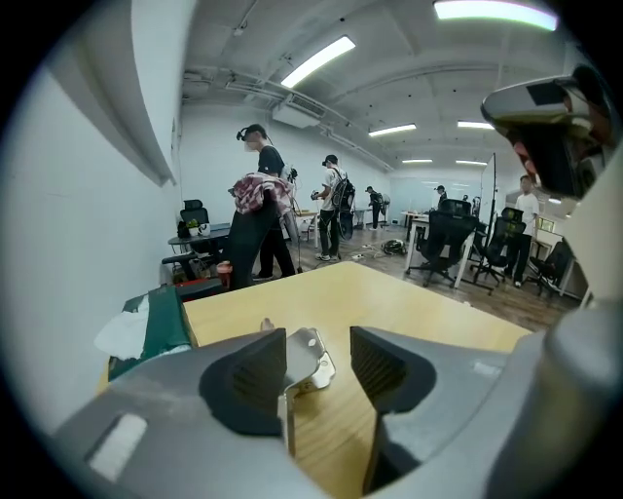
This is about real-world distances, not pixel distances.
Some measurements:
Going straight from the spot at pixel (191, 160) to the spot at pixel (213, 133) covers 58 centimeters.
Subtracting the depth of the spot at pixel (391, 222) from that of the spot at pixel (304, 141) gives -262 centimeters.
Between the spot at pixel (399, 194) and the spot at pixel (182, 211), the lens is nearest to the spot at pixel (182, 211).
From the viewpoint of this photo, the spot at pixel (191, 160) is 164 centimeters away.
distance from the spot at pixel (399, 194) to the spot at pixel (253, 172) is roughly 586 centimeters
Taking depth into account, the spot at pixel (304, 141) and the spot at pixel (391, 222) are 443 centimeters apart.
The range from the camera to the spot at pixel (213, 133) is 171 centimeters.
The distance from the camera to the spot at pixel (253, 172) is 71 centimeters.
